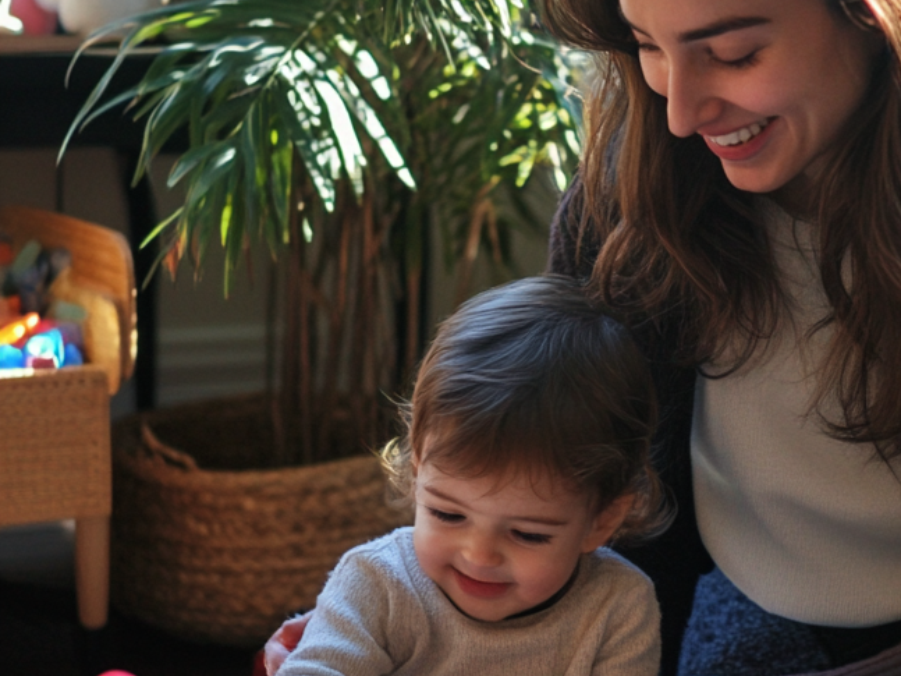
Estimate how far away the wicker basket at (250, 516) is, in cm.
210.4
